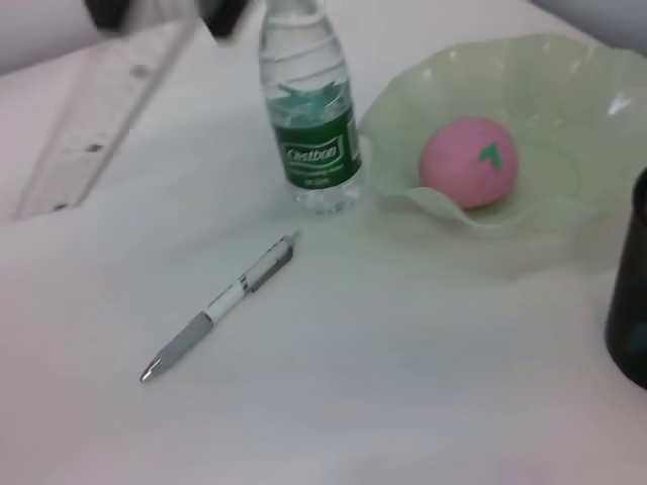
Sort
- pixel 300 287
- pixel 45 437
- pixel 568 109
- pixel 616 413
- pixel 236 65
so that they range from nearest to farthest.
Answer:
pixel 616 413
pixel 45 437
pixel 300 287
pixel 568 109
pixel 236 65

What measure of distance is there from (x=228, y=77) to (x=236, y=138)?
120mm

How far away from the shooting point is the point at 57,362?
0.404m

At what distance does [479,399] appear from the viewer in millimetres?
333

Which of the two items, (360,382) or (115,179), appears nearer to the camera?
(360,382)

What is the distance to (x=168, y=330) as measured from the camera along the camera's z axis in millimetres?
407

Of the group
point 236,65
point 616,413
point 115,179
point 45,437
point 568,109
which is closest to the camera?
point 616,413

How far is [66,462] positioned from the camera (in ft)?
1.144

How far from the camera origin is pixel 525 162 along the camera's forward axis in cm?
46.6

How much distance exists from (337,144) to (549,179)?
159 millimetres

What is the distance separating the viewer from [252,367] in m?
0.374

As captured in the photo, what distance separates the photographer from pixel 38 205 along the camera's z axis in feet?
1.771

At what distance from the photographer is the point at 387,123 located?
1.505 ft

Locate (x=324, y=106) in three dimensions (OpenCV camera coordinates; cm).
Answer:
(-0.4, -9.0, 39.9)

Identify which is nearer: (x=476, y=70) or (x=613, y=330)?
(x=613, y=330)

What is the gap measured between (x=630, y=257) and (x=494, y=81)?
24.6 centimetres

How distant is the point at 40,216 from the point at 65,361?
176 mm

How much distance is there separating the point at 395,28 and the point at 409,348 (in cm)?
42.5

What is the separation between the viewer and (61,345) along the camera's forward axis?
0.415 metres

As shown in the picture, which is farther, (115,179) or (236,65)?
(236,65)

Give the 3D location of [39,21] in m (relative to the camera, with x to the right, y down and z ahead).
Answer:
(-0.352, -0.270, 0.749)

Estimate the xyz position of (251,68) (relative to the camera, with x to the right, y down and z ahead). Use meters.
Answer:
(-0.085, -0.189, 0.659)

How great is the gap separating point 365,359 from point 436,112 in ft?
0.724
